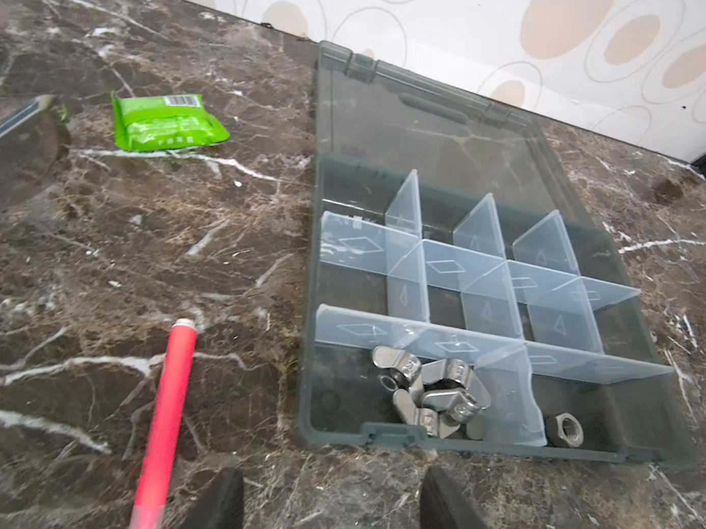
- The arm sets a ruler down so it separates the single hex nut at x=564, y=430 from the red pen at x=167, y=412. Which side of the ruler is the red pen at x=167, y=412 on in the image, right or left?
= left
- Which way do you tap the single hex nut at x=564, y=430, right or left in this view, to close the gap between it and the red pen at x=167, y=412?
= left
